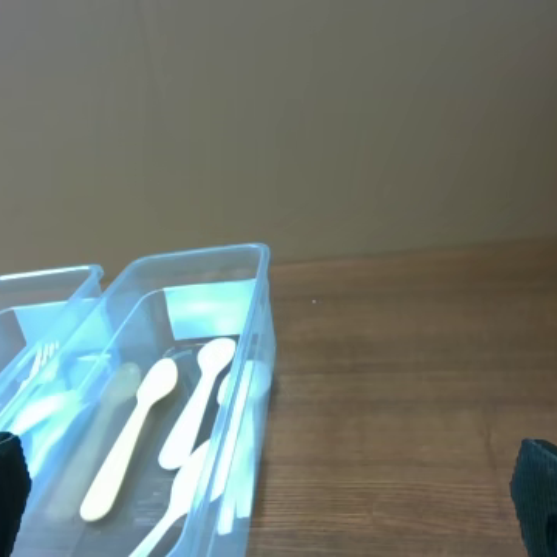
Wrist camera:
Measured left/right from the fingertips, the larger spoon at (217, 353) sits 50 mm left.
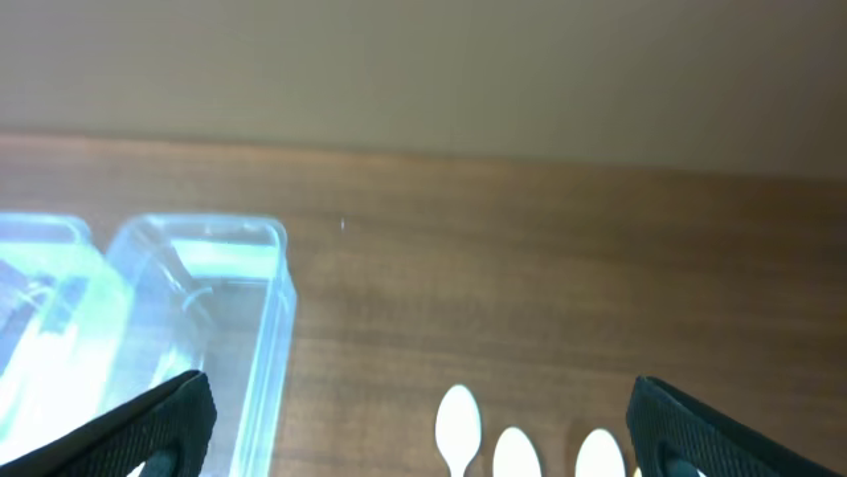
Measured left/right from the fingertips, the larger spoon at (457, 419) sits 30 mm right.
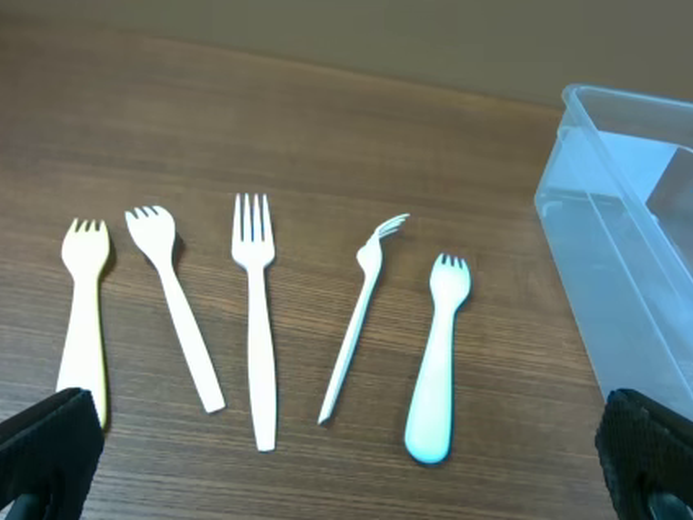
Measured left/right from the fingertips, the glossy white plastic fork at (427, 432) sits 37 mm right.
